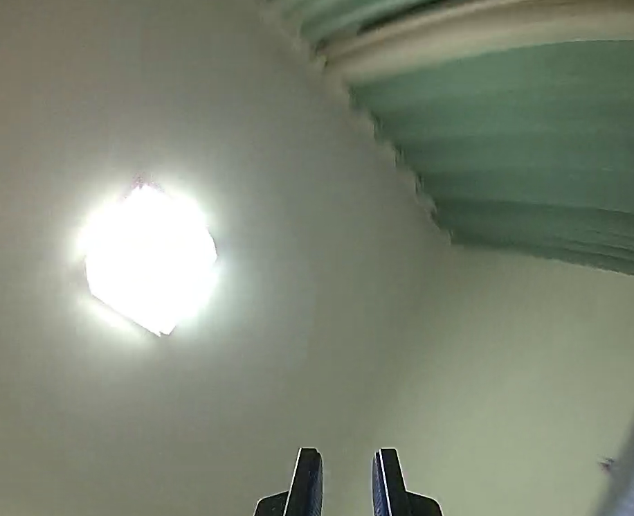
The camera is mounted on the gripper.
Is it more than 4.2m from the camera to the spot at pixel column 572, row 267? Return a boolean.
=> false
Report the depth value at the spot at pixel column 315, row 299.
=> 2.65m
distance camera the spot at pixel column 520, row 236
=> 2.54m
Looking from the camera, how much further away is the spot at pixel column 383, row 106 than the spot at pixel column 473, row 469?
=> 0.32m
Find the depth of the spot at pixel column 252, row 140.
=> 2.41m
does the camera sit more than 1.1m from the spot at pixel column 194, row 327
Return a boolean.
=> true
